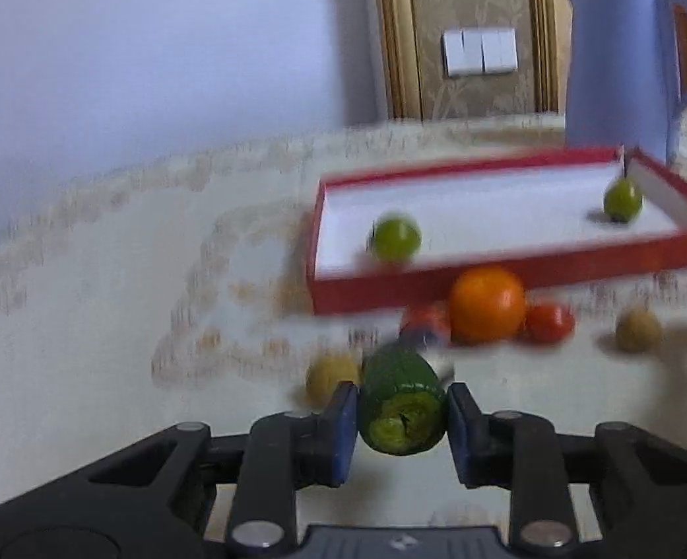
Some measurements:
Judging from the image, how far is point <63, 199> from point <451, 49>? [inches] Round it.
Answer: Just about 32 inches.
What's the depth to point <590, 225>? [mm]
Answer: Its depth is about 368 millimeters.
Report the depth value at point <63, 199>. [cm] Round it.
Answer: The depth is 70 centimeters.
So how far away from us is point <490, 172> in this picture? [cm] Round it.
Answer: Close to 45 centimeters.
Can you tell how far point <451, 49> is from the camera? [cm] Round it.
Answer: 94 centimeters or so.
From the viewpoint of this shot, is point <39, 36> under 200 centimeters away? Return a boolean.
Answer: true
